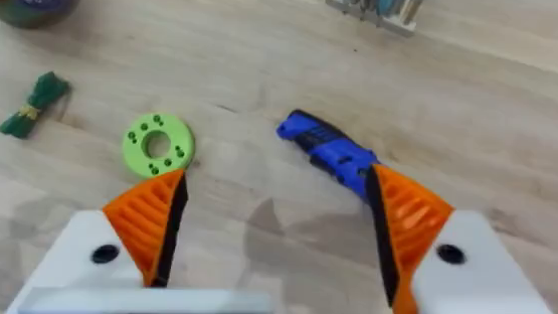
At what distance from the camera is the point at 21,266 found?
457 mm

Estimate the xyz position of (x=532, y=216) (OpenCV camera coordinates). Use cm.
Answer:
(31.1, 7.4, 46.1)

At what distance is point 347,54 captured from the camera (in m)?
0.504

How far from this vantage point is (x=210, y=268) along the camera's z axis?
17.85 inches

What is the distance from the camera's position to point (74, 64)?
50.6 cm

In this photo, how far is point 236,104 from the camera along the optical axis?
1.615 ft

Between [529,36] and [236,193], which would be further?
[529,36]

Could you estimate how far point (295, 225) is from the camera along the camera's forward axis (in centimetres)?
46.2

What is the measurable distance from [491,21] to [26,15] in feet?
2.070

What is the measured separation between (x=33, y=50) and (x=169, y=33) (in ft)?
0.643

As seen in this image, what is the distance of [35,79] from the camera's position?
503 millimetres

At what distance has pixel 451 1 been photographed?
0.517 meters

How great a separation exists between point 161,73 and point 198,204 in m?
0.189

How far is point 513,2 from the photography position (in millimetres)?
516

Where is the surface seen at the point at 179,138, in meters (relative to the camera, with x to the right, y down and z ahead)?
(-0.127, -0.024, 0.464)

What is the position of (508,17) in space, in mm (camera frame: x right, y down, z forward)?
(314, -191, 512)

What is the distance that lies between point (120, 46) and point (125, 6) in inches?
2.48

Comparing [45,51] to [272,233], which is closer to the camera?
[272,233]

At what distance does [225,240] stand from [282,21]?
307 mm

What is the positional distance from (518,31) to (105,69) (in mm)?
570

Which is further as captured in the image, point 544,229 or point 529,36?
point 529,36
